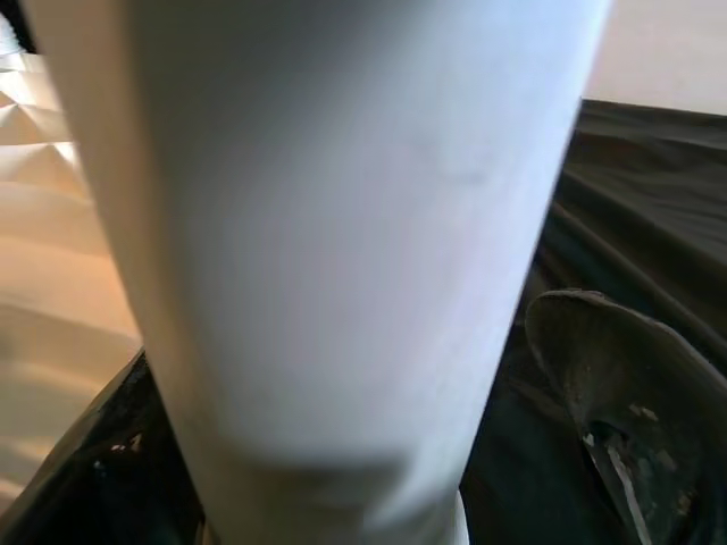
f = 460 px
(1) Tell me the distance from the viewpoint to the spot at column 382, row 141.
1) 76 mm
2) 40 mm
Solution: 2
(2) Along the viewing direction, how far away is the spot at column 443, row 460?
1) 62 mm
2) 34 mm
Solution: 1
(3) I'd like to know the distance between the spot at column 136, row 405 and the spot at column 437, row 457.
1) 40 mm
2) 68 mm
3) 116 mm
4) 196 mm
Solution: 1
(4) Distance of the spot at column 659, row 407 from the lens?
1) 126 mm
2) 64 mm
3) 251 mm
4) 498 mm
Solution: 2
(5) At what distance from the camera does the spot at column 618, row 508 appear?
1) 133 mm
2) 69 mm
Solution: 2
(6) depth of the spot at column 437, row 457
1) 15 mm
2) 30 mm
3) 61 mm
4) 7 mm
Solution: 3
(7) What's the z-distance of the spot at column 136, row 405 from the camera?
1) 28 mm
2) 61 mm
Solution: 2
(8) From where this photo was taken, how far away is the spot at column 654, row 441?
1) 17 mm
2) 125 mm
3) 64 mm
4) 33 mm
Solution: 3
